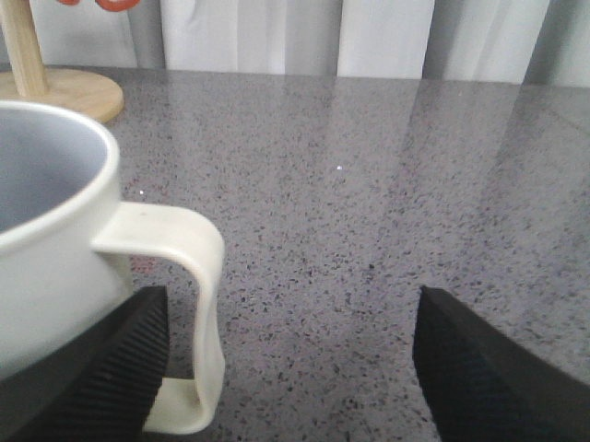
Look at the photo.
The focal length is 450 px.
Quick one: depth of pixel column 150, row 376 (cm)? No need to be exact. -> 10 centimeters
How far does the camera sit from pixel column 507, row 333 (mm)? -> 82 millimeters
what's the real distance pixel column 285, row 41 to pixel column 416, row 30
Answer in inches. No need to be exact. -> 5 inches
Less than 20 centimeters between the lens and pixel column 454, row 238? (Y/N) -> N
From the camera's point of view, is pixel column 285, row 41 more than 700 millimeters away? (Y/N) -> N
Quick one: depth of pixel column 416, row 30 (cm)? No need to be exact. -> 48 centimeters
